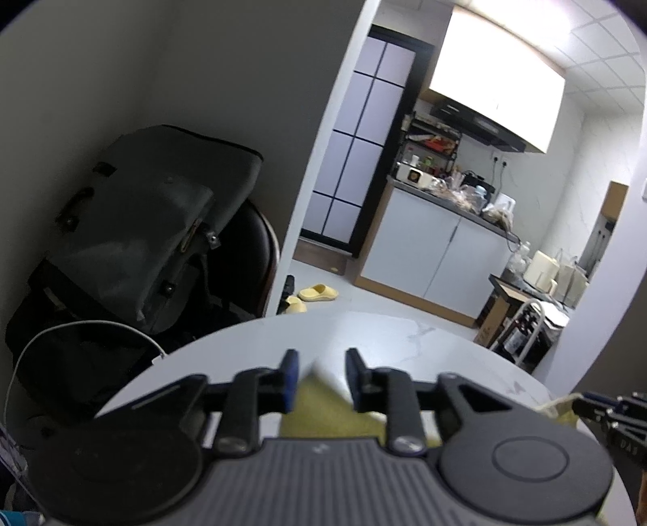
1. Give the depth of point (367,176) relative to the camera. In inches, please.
89.9
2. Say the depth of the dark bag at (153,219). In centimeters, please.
45.1
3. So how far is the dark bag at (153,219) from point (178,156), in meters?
0.150
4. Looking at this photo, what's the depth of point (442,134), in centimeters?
193.1
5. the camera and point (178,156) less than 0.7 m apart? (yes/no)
Yes
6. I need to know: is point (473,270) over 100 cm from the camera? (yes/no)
Yes
